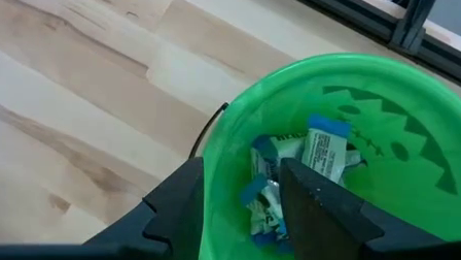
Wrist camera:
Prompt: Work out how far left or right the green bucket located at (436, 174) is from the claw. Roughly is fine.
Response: Right by 13 centimeters.

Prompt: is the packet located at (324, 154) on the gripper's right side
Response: Yes.

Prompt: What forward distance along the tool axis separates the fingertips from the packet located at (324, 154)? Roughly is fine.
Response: 12 centimeters.

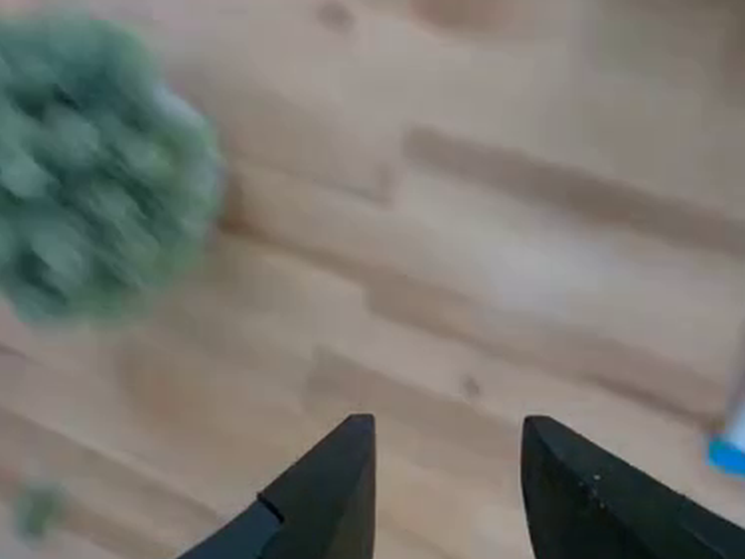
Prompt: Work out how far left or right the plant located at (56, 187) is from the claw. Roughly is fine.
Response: Left by 15 centimeters.

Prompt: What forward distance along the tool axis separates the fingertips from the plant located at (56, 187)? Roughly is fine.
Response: 17 centimeters.

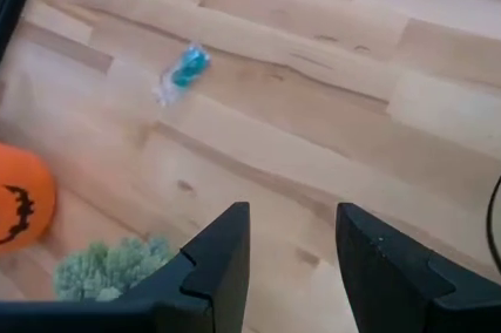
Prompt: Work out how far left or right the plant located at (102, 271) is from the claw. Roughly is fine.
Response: Left by 13 centimeters.

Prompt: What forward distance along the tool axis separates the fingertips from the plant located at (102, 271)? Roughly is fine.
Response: 13 centimeters.

